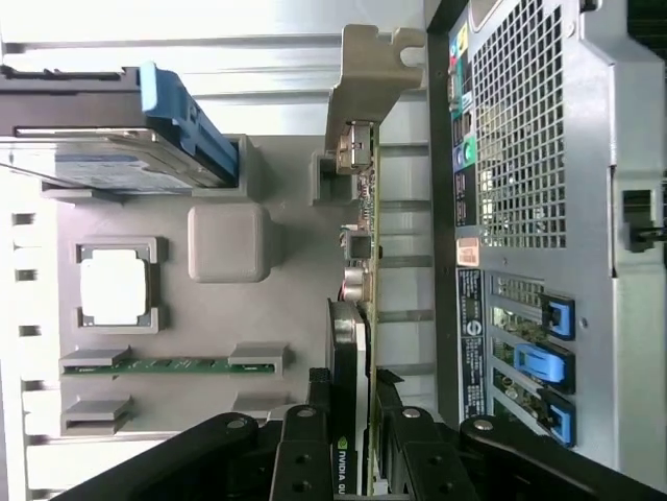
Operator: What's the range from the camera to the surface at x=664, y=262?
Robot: About 13.2 centimetres.
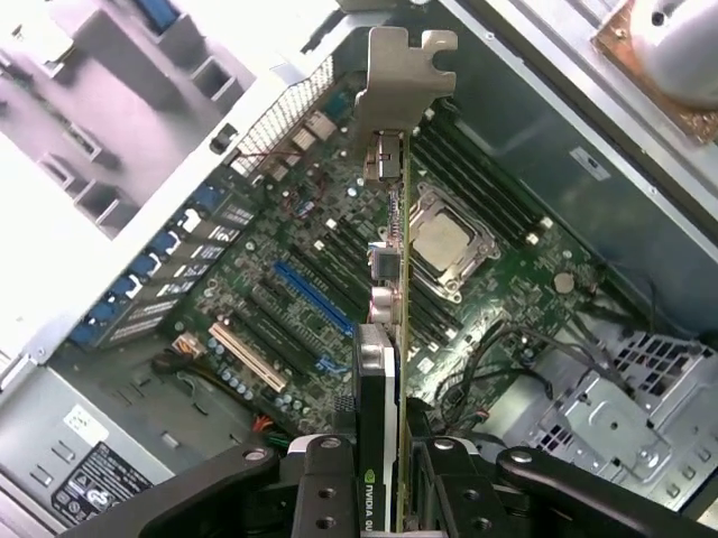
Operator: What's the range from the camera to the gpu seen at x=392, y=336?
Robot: About 14.7 centimetres.
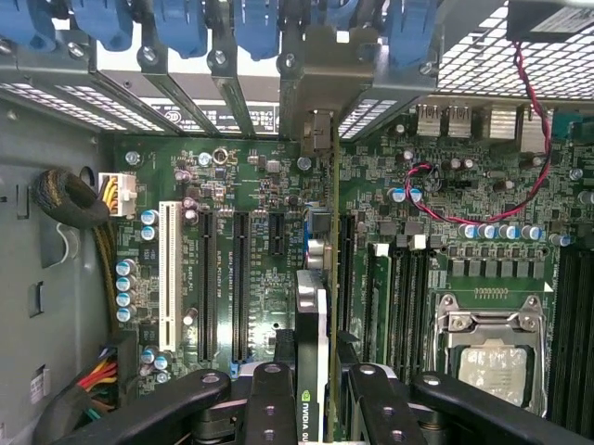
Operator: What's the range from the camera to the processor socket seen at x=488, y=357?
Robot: About 22.6 centimetres.
